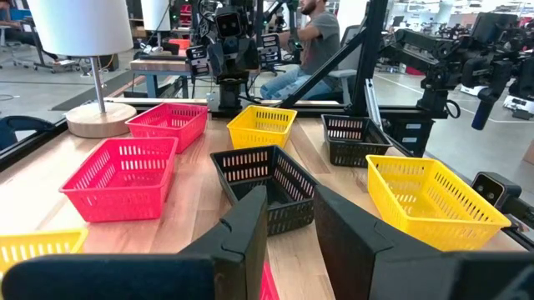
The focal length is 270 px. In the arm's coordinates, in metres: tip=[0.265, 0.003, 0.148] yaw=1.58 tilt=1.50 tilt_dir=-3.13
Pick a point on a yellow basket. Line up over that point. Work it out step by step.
Yellow basket: at (429, 204)
Spot straight below the gripper: below the image
Error right in the image ~ 0.238 m
Error up in the image ~ 0.249 m
Image right, in the arm's axes = (cos(yaw), sin(yaw)) = (cos(1.58), sin(1.58)) = (-0.009, 1.000)
Image up, in the arm's axes = (-sin(yaw), cos(yaw)) = (-1.000, -0.009)
Move = error right * image right + error up * image up = 0.238 * (-0.009, 1.000) + 0.249 * (-1.000, -0.009) = (-0.251, 0.236) m
New position = tip + move = (0.265, 0.003) + (-0.251, 0.236) = (0.014, 0.239) m
Length of the move = sqrt((-0.251)**2 + 0.236**2) = 0.345 m
Lined up already (within 0.02 m)? 0.345 >= 0.02, so no
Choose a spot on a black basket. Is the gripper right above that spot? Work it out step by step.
Black basket: at (251, 167)
Spot straight below the gripper: below the image
Error right in the image ~ -0.035 m
Error up in the image ~ 0.310 m
Image right, in the arm's axes = (cos(yaw), sin(yaw)) = (cos(1.58), sin(1.58)) = (-0.009, 1.000)
Image up, in the arm's axes = (-sin(yaw), cos(yaw)) = (-1.000, -0.009)
Move = error right * image right + error up * image up = -0.035 * (-0.009, 1.000) + 0.310 * (-1.000, -0.009) = (-0.310, -0.038) m
New position = tip + move = (0.265, 0.003) + (-0.310, -0.038) = (-0.045, -0.035) m
Length of the move = sqrt((-0.310)**2 + (-0.038)**2) = 0.312 m
Lined up (within 0.02 m)? 0.312 >= 0.02, so no
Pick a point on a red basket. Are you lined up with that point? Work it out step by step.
Red basket: at (115, 190)
Spot straight below the gripper: below the image
Error right in the image ~ -0.189 m
Error up in the image ~ 0.181 m
Image right, in the arm's axes = (cos(yaw), sin(yaw)) = (cos(1.58), sin(1.58)) = (-0.009, 1.000)
Image up, in the arm's axes = (-sin(yaw), cos(yaw)) = (-1.000, -0.009)
Move = error right * image right + error up * image up = -0.189 * (-0.009, 1.000) + 0.181 * (-1.000, -0.009) = (-0.179, -0.191) m
New position = tip + move = (0.265, 0.003) + (-0.179, -0.191) = (0.086, -0.188) m
Length of the move = sqrt((-0.179)**2 + (-0.191)**2) = 0.262 m
Lined up (within 0.02 m)? 0.262 >= 0.02, so no
